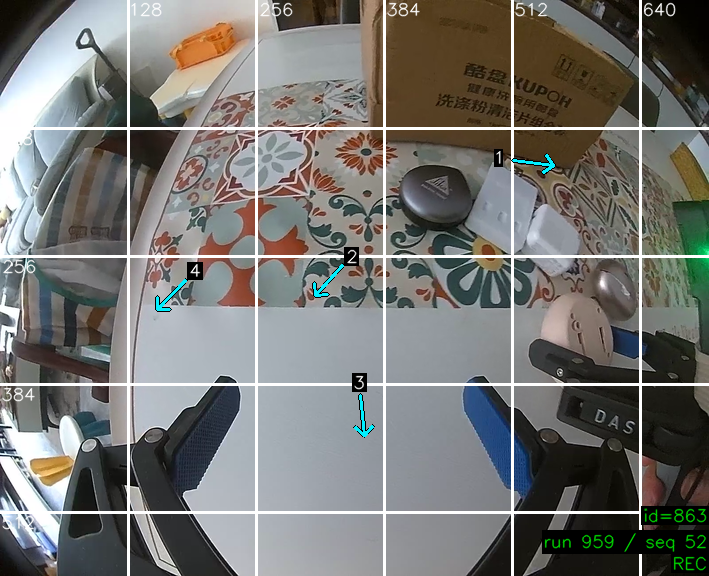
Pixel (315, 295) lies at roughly 18.3 cm from the camera.
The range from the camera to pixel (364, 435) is 15.8 cm.
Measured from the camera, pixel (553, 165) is 21.1 cm away.
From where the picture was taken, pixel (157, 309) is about 18.5 cm away.
